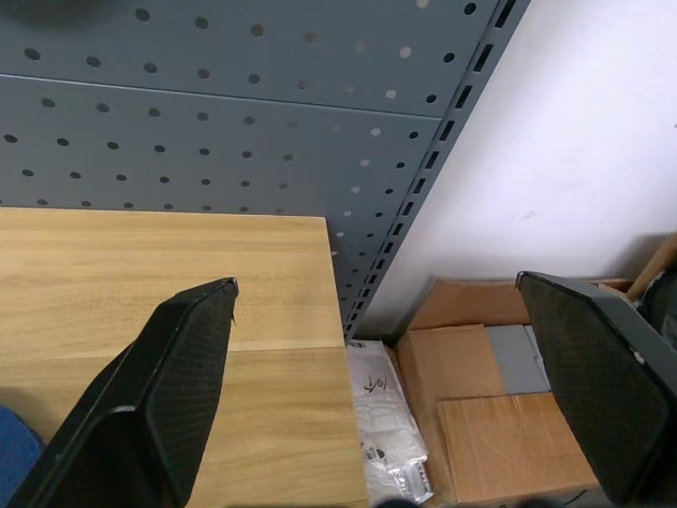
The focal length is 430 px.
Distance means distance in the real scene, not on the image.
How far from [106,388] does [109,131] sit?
232mm

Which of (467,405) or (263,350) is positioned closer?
(263,350)

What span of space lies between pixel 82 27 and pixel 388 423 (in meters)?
0.679

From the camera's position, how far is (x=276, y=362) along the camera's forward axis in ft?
0.807

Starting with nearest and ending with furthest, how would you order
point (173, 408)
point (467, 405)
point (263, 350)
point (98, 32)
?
point (173, 408)
point (98, 32)
point (263, 350)
point (467, 405)

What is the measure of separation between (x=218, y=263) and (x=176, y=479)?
233mm

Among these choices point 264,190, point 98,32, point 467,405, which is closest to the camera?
point 98,32

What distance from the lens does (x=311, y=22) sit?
0.682ft

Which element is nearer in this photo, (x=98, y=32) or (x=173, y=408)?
(x=173, y=408)

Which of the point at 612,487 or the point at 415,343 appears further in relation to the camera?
the point at 415,343

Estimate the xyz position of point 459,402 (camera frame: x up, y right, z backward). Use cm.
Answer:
(-23.9, 19.5, -68.1)

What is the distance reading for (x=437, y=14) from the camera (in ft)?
0.709

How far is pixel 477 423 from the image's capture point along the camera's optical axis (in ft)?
2.178

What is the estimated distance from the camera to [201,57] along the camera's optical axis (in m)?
0.216

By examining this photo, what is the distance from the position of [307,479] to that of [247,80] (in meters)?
0.209

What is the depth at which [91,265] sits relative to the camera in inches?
10.63

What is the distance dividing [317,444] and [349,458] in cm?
1.8

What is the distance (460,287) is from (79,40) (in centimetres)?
60.9

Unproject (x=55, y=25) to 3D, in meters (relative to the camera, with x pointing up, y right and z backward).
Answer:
(0.108, -0.133, -0.195)

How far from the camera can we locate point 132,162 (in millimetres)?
270

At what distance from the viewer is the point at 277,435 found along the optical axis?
0.216m

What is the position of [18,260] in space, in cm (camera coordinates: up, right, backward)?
(-0.4, -20.2, -26.3)

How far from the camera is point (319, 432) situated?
0.221 metres
